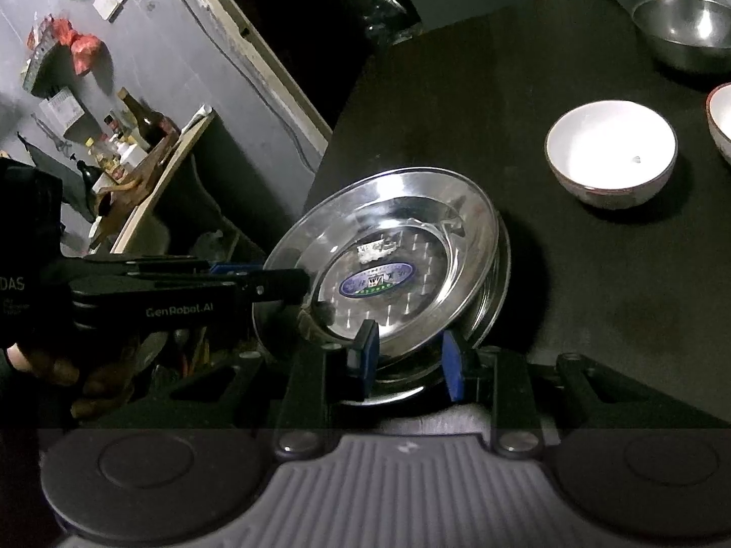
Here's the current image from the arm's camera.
**Would you need to add to the steel bowl located at x=695, y=35's x-coordinate to reach the centre's x?
A) no
B) yes**
A

**If the left and right halves of the photo were swapped, would the part of the steel bowl located at x=695, y=35 end up in the left half?
A) yes
B) no**
A

**After exchanging the two side halves of this picture, would the right half contain the white bowl located at x=610, y=151?
A) yes
B) no**
B

